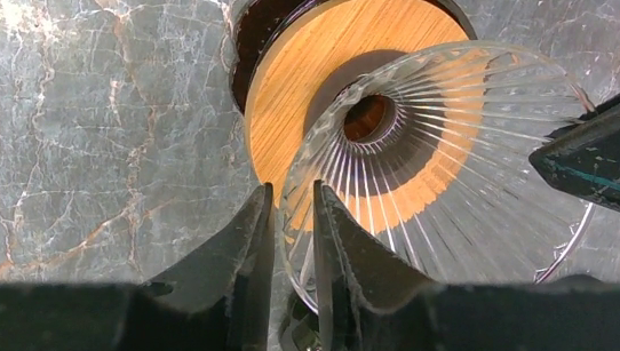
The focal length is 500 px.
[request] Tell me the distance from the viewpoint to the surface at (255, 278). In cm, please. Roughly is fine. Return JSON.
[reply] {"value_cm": 9}
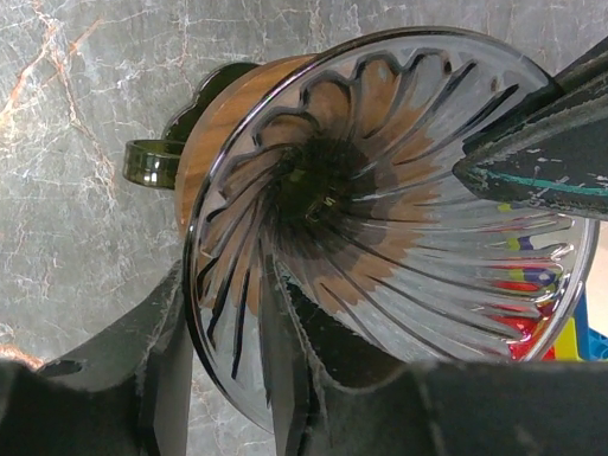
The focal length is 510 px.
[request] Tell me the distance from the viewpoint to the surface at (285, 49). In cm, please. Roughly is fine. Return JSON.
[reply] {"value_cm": 26}
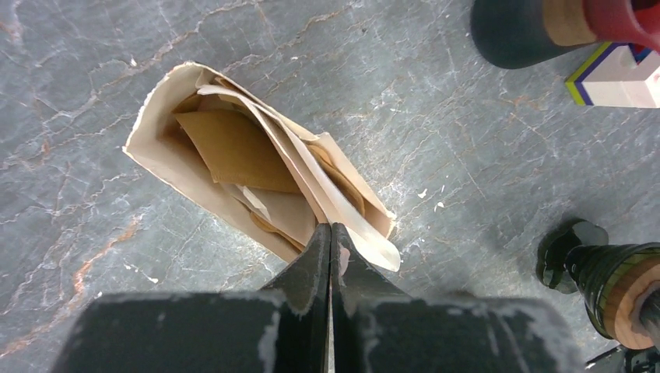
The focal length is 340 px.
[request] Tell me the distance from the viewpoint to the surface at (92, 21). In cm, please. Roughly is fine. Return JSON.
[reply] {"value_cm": 24}
